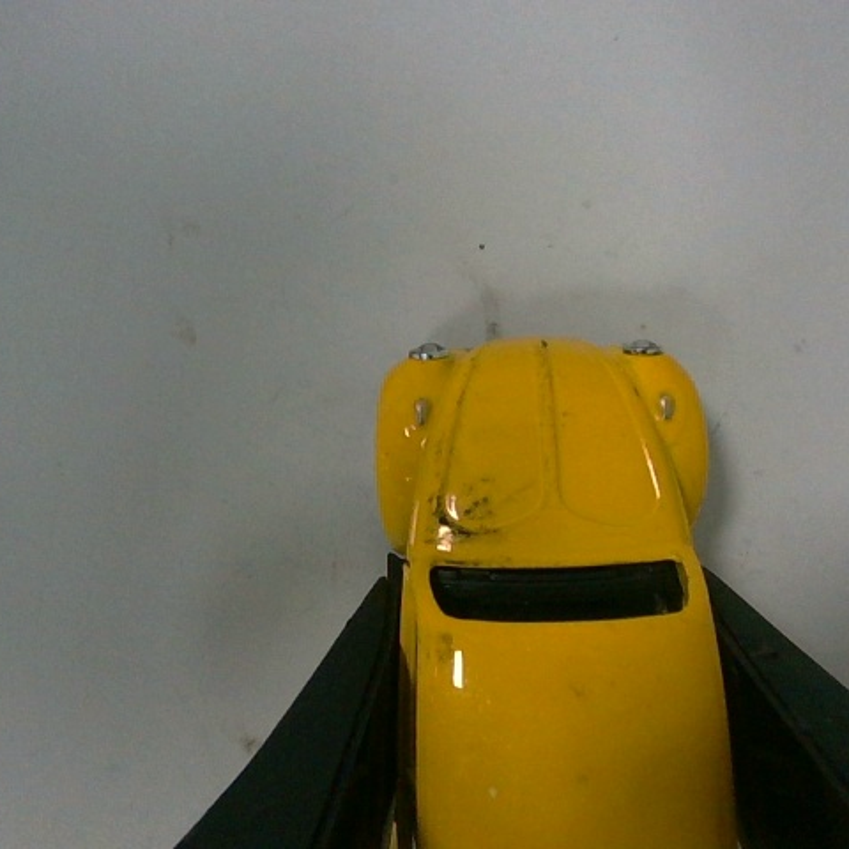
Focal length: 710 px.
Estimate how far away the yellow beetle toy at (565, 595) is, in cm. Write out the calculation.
Actual size: about 3.6 cm
Endpoints: (400, 603), (706, 590)
Apparent size = sqrt((706 - 400)^2 + (603 - 590)^2) = 306 px
Distance from the camera = focal length * actual size / apparent size = 710 * 3.6 / 306 = 8.4 cm
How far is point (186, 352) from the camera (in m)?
0.123
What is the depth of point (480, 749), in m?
0.075
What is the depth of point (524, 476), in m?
0.089
